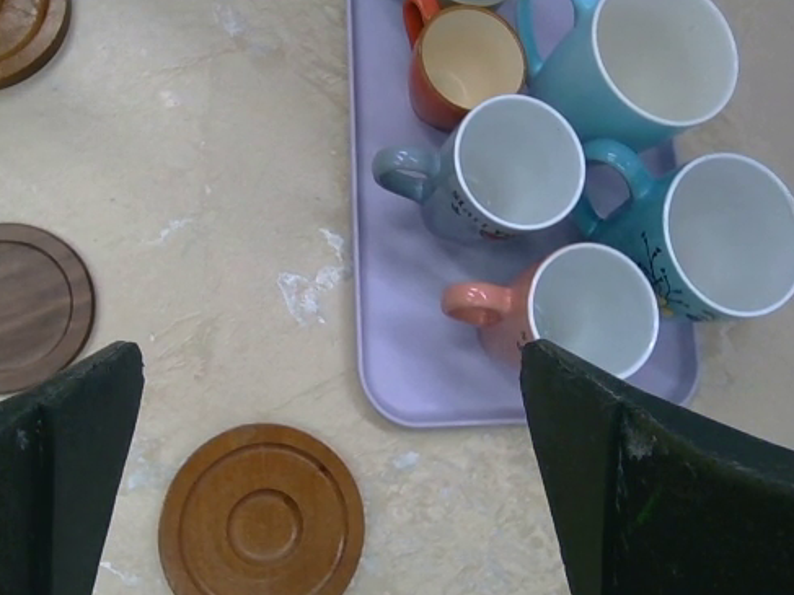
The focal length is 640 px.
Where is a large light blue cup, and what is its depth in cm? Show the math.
Location: (644, 64)
Edges: (525, 48), (737, 71)
Size in pixels = sqrt((737 - 525)**2 + (71 - 48)**2) = 213 px
True size ~ 11.2 cm
Depth = focal length * true size / size in pixels = 640 * 11.2 / 213 = 33.7 cm
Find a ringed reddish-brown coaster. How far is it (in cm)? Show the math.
Location: (261, 528)
Edges: (158, 531), (362, 531)
Size in pixels = 362 - 158 = 204 px
True size ~ 10.7 cm
Depth = focal length * true size / size in pixels = 640 * 10.7 / 204 = 33.6 cm
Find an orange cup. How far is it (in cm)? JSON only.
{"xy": [467, 54], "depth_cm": 35.5}
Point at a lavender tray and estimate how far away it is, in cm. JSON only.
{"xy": [427, 374], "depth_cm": 37.5}
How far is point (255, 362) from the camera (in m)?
0.360
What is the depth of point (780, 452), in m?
0.083
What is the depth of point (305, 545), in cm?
34.2
